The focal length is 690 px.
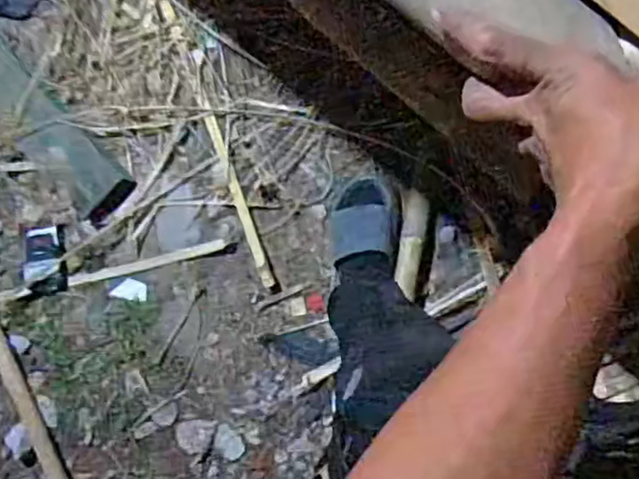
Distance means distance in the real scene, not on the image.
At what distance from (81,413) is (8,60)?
699 millimetres

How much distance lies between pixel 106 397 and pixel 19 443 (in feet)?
0.654

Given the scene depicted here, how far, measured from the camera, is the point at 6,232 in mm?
1369

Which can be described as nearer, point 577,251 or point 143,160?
point 577,251

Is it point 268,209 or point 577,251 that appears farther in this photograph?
point 268,209

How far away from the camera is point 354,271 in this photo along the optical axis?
1.238m

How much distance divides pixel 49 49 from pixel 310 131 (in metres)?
0.544

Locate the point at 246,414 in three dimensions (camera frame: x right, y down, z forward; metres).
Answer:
(-0.138, 0.334, 1.285)

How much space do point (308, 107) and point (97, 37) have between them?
438 mm

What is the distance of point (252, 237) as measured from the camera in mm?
1280

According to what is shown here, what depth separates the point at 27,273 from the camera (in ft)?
4.417

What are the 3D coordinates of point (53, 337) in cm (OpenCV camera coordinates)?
(-52.1, 19.3, 133.0)

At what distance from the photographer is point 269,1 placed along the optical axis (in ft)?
4.192

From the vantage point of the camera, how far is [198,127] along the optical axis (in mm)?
1294

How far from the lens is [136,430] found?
129.7 centimetres

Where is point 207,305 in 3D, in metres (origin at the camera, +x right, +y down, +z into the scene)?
(-0.212, 0.125, 1.294)

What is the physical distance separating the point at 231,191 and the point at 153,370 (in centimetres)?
37.6

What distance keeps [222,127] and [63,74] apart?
340 mm

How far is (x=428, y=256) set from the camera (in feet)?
3.973

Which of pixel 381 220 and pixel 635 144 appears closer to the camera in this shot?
pixel 635 144

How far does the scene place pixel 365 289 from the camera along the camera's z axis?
1.235 m
